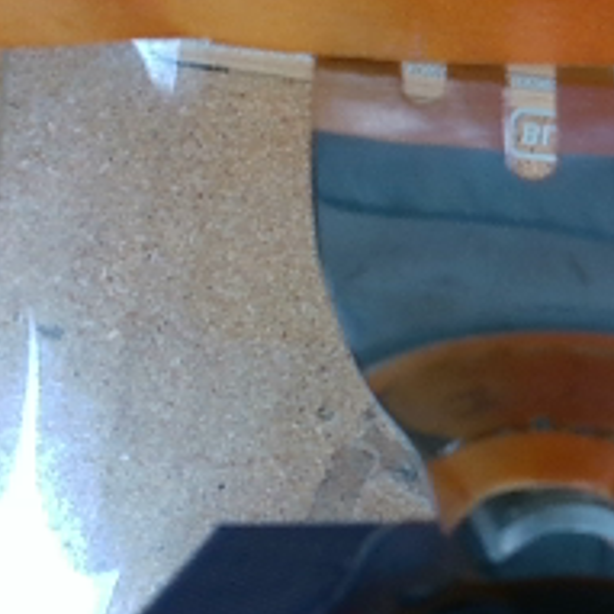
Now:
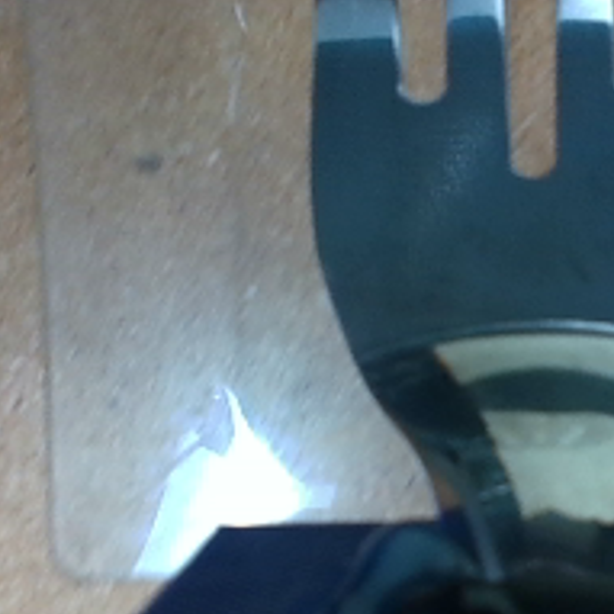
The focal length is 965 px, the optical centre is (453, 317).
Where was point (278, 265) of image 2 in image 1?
[155, 436]
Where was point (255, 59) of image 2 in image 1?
[166, 259]
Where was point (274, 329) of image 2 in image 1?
[141, 492]
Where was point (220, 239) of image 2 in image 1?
[105, 406]
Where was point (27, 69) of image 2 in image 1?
out of view
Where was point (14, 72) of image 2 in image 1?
out of view
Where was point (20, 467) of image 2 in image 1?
out of view
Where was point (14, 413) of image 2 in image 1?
out of view
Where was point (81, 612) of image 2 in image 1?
out of view
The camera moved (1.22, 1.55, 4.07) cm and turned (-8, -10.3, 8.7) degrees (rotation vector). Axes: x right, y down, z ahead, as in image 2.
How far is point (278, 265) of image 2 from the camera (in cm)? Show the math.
In image 1: (155, 436)
Lens distortion: small
With the camera's turn undone = (155, 436) rotated by (8, 10.3, -8.7) degrees = (349, 328)
Parallax in x = 349 - 278 = 71 px
Pixels from centre = 349 - 453 = -104 px
Depth = (focal length · move right - pixels from centre · move ahead) / parallax = (965 · 1.22 - (-104) · 4.07) / 71 = (1177.3 - (-423.28)) / 71 = 1600.58 / 71 = 22.5 cm
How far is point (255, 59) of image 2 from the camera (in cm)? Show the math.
In image 1: (166, 259)
Lens distortion: too large to triangulate
Depth ≈ 23.2 cm
